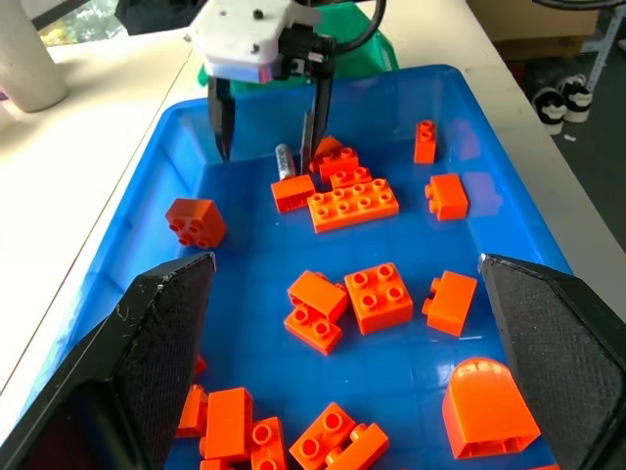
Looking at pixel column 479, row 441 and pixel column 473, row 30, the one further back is pixel column 473, row 30.
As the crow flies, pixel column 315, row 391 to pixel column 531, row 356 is 14.0 cm.
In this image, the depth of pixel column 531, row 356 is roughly 7.8 cm.
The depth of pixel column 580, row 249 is 23.6 cm.
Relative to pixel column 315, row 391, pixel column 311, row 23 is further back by 4.6 cm.
